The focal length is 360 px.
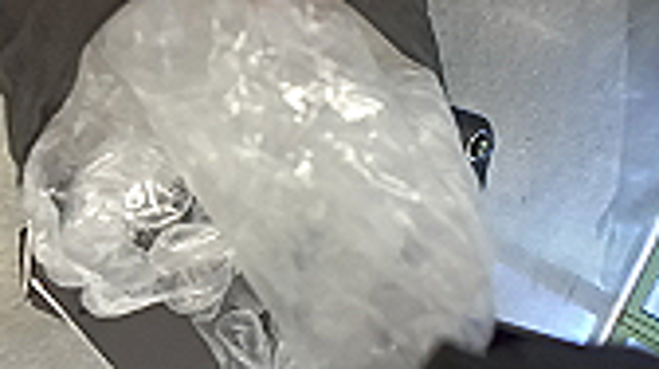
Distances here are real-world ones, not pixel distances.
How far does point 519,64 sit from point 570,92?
319mm

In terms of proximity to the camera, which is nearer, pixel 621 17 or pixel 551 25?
pixel 551 25

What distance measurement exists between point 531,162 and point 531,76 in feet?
1.029

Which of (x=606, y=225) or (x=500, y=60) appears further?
(x=606, y=225)

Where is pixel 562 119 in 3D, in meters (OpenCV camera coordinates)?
(0.832, -0.232, 1.267)

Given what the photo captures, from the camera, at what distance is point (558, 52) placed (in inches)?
44.76

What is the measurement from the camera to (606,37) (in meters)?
1.225

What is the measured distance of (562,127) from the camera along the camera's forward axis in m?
1.284

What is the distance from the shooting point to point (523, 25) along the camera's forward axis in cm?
101.9

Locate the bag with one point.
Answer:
(339, 198)

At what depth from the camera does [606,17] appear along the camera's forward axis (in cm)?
119.1

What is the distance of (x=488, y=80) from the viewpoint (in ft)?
3.364

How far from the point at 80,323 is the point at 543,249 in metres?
1.630

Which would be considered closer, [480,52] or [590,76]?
[480,52]

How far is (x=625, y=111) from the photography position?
1454 millimetres

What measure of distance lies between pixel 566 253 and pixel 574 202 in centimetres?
27.1

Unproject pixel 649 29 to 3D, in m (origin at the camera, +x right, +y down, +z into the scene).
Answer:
(1.200, -0.583, 1.332)

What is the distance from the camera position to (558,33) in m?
1.106
